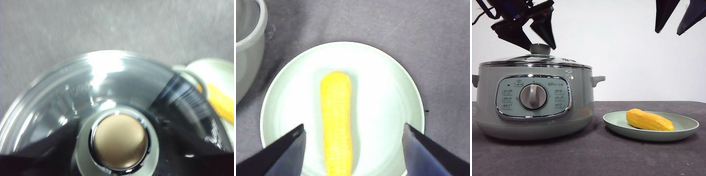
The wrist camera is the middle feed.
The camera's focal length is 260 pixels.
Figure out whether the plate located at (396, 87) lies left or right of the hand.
right
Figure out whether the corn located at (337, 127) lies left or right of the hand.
left
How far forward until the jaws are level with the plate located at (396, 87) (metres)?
0.203
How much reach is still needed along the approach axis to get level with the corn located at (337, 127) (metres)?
0.144
